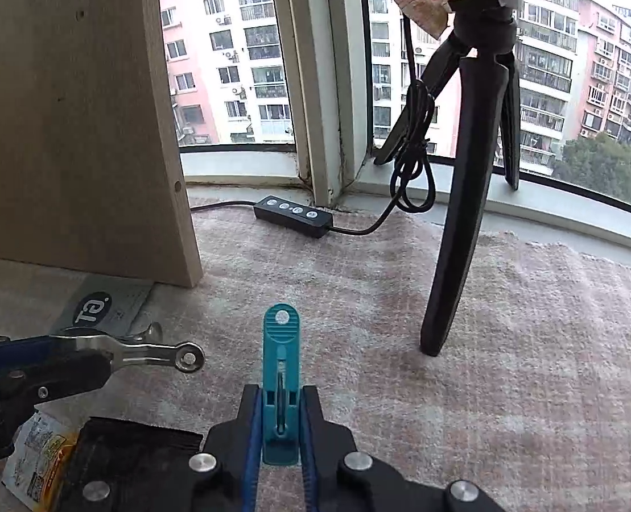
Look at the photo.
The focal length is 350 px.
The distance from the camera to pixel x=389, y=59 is 25.4 cm.
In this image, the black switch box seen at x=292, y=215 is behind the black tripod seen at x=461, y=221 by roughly 10.8 cm.
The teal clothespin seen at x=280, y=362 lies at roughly 11.4 cm from the camera.
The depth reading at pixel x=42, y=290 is 25.1 cm.
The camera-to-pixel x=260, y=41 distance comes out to 26.9 cm.
